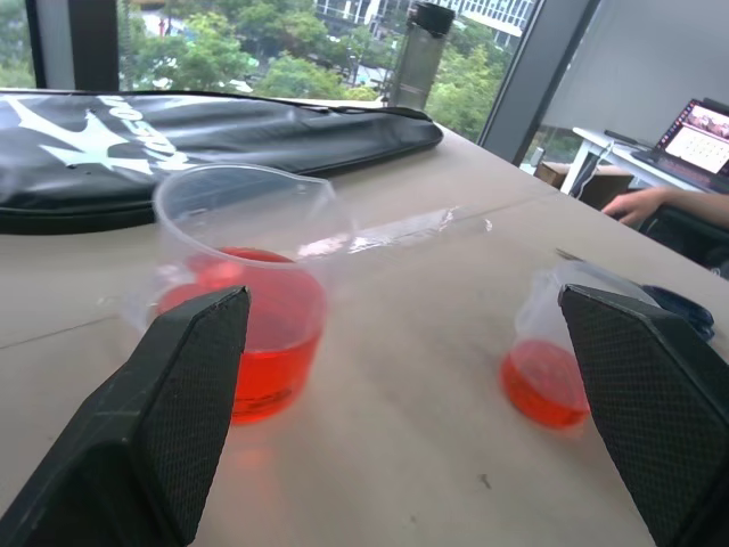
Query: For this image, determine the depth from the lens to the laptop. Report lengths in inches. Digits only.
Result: 51
